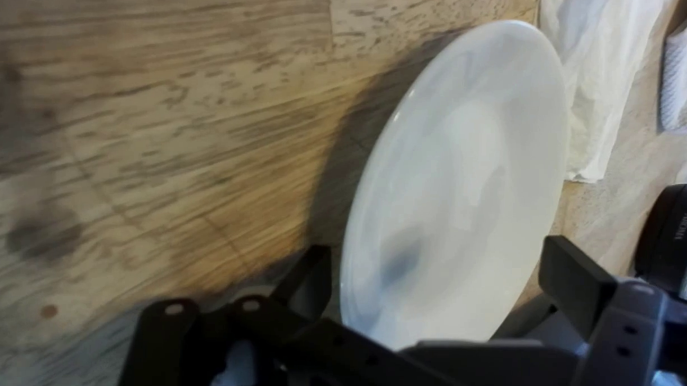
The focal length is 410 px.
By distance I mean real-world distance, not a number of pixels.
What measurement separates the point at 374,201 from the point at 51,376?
0.330 ft

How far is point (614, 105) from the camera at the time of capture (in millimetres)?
273

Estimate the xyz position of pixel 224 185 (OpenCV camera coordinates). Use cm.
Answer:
(-3.4, -0.2, 11.8)

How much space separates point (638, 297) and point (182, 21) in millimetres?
137

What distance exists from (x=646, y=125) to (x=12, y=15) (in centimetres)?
48.1

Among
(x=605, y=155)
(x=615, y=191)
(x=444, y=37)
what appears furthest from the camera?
(x=615, y=191)

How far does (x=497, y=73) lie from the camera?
176 millimetres

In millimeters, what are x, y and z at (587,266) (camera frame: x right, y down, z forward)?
(77, 23, 129)

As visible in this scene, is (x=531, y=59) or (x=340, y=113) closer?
(x=340, y=113)

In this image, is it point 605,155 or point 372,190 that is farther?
point 605,155

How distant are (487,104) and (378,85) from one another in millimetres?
67

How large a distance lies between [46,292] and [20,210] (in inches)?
0.81

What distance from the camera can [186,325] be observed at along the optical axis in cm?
9.9

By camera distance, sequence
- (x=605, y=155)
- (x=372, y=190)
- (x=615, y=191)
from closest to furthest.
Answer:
1. (x=372, y=190)
2. (x=605, y=155)
3. (x=615, y=191)

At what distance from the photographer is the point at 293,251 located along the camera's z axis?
142mm

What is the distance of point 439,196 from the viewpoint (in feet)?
0.61

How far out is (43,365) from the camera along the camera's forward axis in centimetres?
10.0

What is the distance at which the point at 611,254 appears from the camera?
45.3 centimetres

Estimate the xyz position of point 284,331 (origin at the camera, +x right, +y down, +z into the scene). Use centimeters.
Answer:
(-1.4, 3.4, 10.2)

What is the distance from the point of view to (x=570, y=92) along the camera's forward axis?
223 mm

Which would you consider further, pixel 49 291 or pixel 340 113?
pixel 340 113

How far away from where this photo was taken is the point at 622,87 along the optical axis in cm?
28.5

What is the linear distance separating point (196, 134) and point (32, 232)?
0.04 meters
